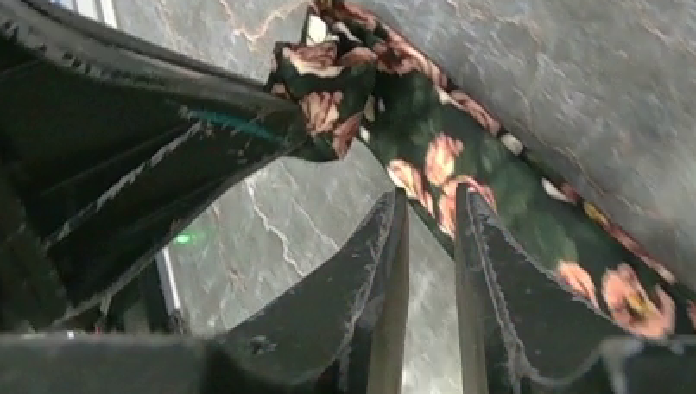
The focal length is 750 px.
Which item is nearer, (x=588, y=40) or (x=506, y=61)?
(x=588, y=40)

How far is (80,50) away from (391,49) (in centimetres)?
10.8

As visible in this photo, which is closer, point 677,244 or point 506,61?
point 677,244

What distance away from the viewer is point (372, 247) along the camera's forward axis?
11.2 cm

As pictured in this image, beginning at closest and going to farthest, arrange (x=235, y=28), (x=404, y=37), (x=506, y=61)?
1. (x=506, y=61)
2. (x=404, y=37)
3. (x=235, y=28)

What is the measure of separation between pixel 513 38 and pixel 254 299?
156mm

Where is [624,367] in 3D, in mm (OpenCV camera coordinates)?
(13, 8, 34)

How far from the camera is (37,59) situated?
0.153 metres

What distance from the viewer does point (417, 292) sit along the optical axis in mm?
237

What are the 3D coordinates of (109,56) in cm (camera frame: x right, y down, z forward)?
(-5.1, -3.1, 16.8)

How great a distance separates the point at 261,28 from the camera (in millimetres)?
317

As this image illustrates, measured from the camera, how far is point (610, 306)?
0.169 metres

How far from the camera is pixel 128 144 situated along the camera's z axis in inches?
7.16

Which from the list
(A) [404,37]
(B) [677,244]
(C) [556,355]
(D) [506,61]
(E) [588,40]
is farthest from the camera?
(A) [404,37]

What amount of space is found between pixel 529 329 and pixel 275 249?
0.225m

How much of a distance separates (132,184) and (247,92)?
0.037 metres

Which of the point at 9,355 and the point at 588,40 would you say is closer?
the point at 9,355

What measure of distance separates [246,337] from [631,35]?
0.139 metres

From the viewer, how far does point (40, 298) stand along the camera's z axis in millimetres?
175

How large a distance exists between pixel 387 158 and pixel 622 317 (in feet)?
0.302

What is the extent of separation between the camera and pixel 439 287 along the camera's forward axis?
229 mm

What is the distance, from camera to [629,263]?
168 millimetres

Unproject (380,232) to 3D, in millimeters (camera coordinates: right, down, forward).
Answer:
(6, 5, 119)
